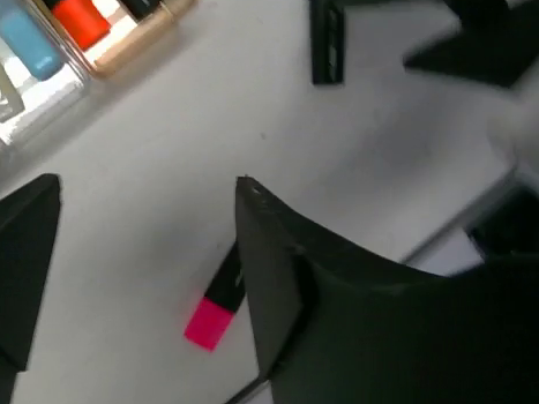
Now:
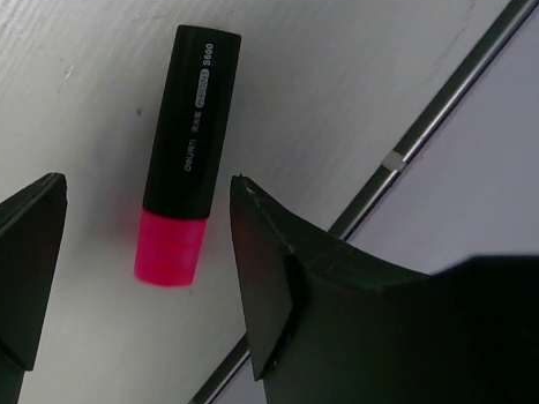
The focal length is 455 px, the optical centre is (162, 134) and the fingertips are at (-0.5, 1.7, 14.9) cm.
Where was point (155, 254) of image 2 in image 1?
[203, 324]
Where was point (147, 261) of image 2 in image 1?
[195, 327]
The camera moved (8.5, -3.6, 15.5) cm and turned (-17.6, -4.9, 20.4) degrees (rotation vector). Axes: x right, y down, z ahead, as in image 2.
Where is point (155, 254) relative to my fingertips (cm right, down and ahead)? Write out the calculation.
Same point in image 1: (203, 324)
Lens distortion: small
With the camera's turn undone = (203, 324) rotated by (17.6, 4.9, -20.4) degrees = (275, 148)
Shift in x = 275 - 155 = 120 px
Pixels from centre = 275 - 162 = 113 px
Depth = (focal length · move right - pixels from centre · move ahead) / shift = (455 · 8.5 - 113 · 15.5) / 120 = (3867.5 - 1751.5) / 120 = 2116 / 120 = 17.6 cm
Right of the camera = (x - centre x) · depth / focal length = (155 - 162) · 17.6 / 455 = -0.3 cm
Down from the camera = (y - centre y) · depth / focal length = (254 - 134) · 17.6 / 455 = 4.6 cm
Offset = (right, down, depth) - fingertips = (-0.3, 4.6, 17.6) - (-0.5, 1.7, 14.9) = (0.2, 2.9, 2.7) cm
Would closing now pinch that exact spot? no
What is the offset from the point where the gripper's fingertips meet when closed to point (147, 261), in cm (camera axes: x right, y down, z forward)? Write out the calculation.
Same point in image 1: (195, 327)
Lens distortion: small
With the camera's turn undone = (195, 327) rotated by (17.6, 4.9, -20.4) degrees = (268, 153)
Shift in x = 268 - 147 = 121 px
Pixels from centre = 268 - 162 = 106 px
Depth = (focal length · move right - pixels from centre · move ahead) / shift = (455 · 8.5 - 106 · 15.5) / 121 = (3867.5 - 1643) / 121 = 2224.5 / 121 = 18.4 cm
Right of the camera = (x - centre x) · depth / focal length = (147 - 162) · 18.4 / 455 = -0.6 cm
Down from the camera = (y - centre y) · depth / focal length = (261 - 134) · 18.4 / 455 = 5.1 cm
Offset = (right, down, depth) - fingertips = (-0.6, 5.1, 18.4) - (-0.5, 1.7, 14.9) = (-0.1, 3.4, 3.5) cm
Would closing now pinch that exact spot? no
